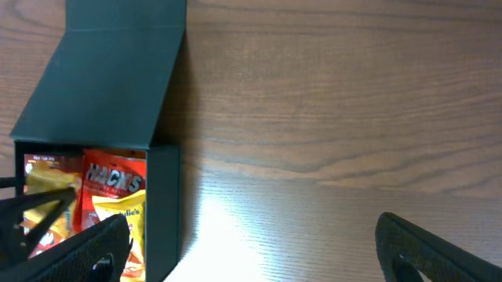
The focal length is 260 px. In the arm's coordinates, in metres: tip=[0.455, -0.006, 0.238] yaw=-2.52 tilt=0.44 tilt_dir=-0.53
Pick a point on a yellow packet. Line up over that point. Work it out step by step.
Yellow packet: at (128, 206)
Going straight down, the gripper lands at: (284, 162)
Offset right in the picture ≈ -0.176 m
Offset up in the picture ≈ -0.048 m
Picture right, in the arm's axes = (cos(yaw), sin(yaw)) = (cos(-2.52), sin(-2.52)) = (-0.813, -0.582)
Picture up, in the arm's axes = (-sin(yaw), cos(yaw)) = (0.582, -0.813)
Move = offset right × picture right + offset up × picture up = -0.176 × (-0.813, -0.582) + (-0.048) × (0.582, -0.813) = (0.115, 0.141) m
Goal = tip + move = (0.455, -0.006) + (0.115, 0.141) = (0.570, 0.135) m
Distance to move = √(0.115² + 0.141²) = 0.182 m
Lined up before the move (within 0.02 m)? 0.182 ≥ 0.02, so no
